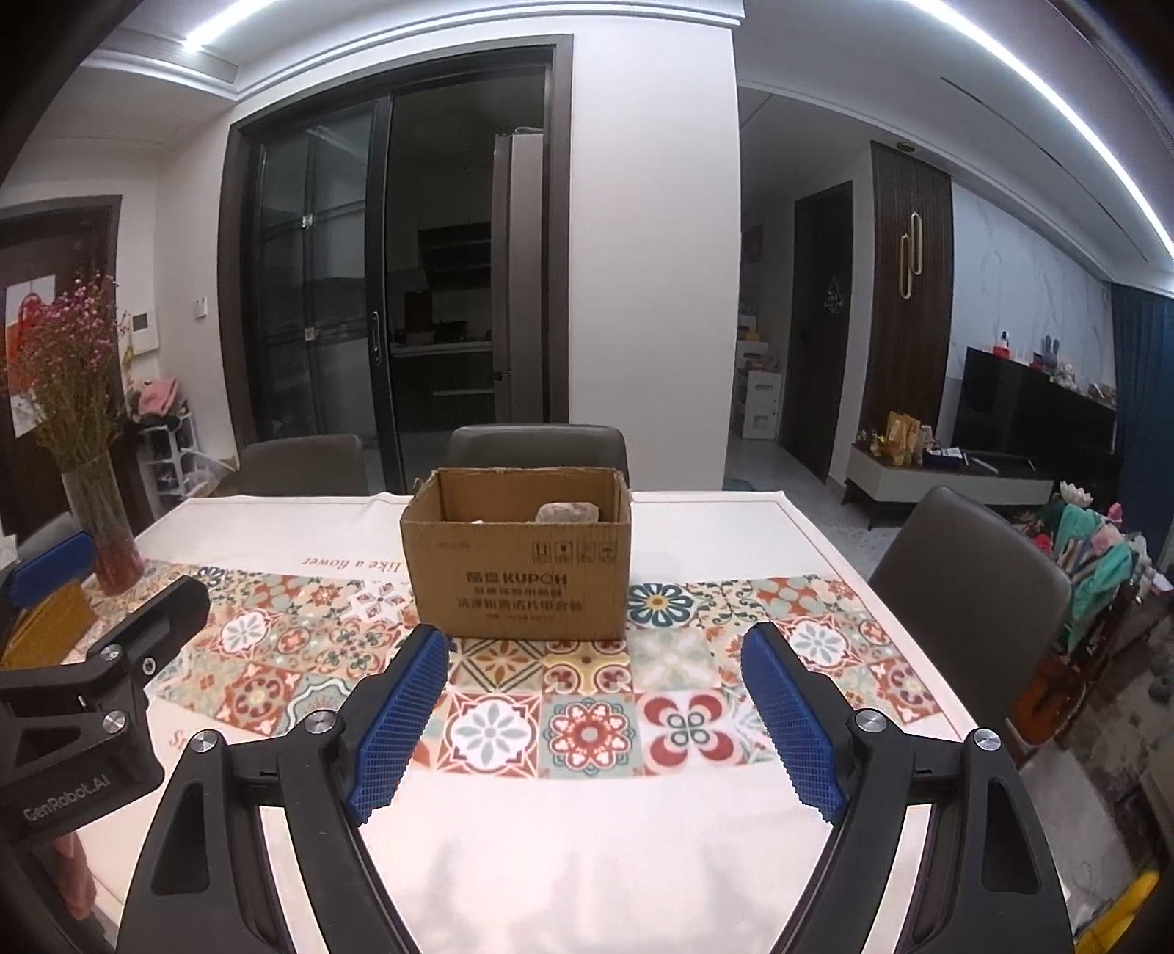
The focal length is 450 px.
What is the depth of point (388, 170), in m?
1.28
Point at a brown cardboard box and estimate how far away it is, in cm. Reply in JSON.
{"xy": [522, 569], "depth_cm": 44.2}
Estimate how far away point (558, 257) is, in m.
1.36
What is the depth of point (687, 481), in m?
1.71
